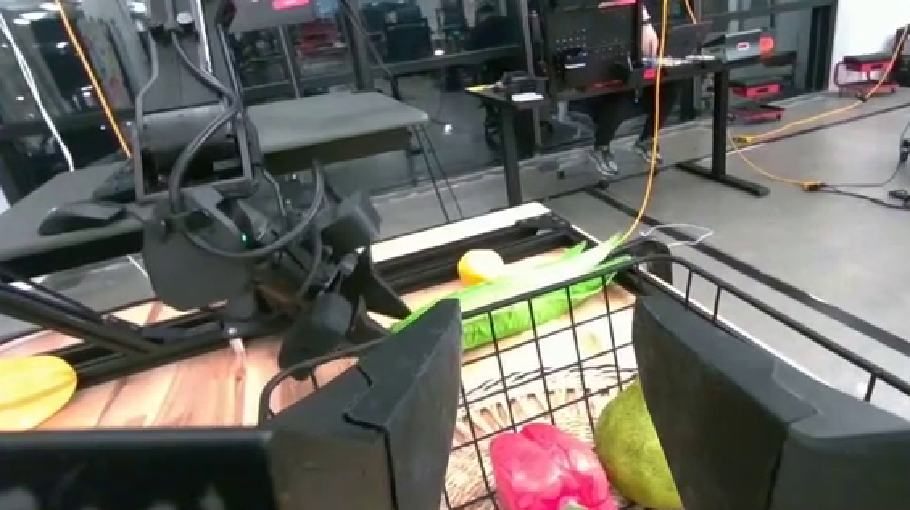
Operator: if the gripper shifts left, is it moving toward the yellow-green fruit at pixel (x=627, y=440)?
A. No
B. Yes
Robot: A
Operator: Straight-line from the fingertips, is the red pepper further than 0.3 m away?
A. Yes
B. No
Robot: B
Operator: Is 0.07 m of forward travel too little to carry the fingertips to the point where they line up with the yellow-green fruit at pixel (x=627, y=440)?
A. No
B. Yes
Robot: B
